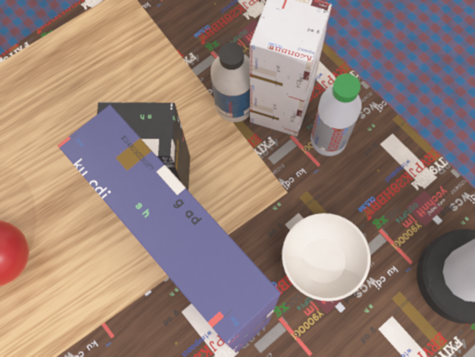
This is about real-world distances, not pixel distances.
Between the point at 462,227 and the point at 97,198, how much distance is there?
48.5 cm

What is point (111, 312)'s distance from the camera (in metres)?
0.72

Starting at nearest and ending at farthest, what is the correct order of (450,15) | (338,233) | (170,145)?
(170,145) < (338,233) < (450,15)

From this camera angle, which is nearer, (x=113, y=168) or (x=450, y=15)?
(x=113, y=168)

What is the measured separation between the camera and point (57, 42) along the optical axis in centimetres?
84.9

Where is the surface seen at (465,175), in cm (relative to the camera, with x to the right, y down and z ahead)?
(56.3, -0.6, 141.2)

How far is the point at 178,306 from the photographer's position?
0.73m

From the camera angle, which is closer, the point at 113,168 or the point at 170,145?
the point at 113,168

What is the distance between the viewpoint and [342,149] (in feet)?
2.55

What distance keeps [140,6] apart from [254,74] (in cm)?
29.3

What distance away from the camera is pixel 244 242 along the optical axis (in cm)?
75.0

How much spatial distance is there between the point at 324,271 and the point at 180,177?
220mm

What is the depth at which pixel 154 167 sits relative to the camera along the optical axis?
17.88 inches

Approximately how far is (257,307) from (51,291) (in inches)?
16.07

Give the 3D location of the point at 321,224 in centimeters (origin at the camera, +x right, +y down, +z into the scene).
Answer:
(10.8, 5.9, 73.5)

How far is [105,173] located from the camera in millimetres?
454

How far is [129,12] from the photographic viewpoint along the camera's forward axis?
862 millimetres
